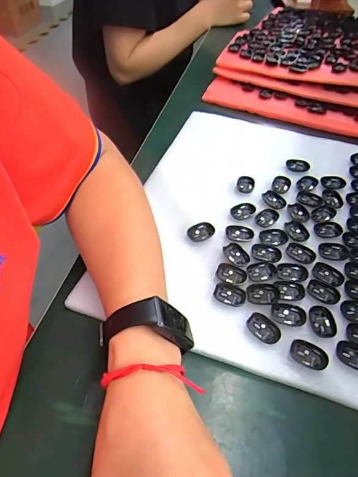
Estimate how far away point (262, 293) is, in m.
0.299
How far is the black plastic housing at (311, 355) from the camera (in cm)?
26.8
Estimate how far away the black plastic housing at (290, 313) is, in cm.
29.2
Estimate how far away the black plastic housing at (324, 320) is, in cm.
28.8
